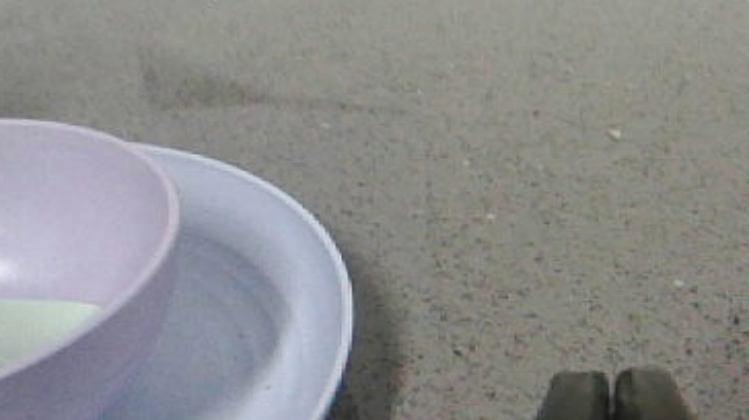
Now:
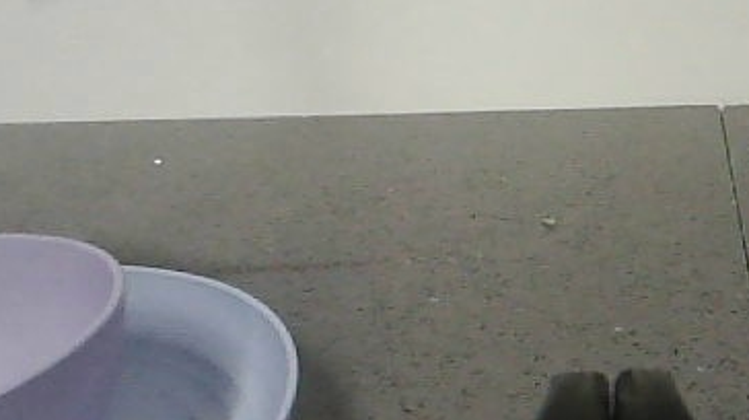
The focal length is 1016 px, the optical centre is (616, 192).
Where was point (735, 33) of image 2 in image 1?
out of view
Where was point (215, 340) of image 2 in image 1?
[267, 249]
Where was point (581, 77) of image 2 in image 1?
out of view
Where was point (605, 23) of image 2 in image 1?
out of view
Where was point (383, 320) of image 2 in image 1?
[437, 233]
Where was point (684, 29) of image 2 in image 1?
out of view
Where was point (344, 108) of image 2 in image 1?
out of view
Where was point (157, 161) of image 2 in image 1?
out of view
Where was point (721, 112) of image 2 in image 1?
out of view
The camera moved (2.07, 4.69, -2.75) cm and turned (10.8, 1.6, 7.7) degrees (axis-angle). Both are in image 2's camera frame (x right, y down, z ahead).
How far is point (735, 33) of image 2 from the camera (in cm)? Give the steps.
In image 1: out of view, so can't triangulate
Depth ≈ 65.1 cm
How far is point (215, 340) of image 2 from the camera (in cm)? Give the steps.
In image 1: (267, 249)
Lens distortion: small
With the camera's turn undone = (267, 249) rotated by (-10.8, -1.6, -7.7) degrees = (247, 498)
Parallax in y = 498 - 340 = 158 px
Pixels from centre = 498 - 192 = 306 px
Depth = (focal length · move down - pixels from centre · move ahead) / parallax = (1016 · 4.69 - 306 · (-2.75)) / 158 = (4765.04 - (-841.5)) / 158 = 5606.54 / 158 = 35.5 cm
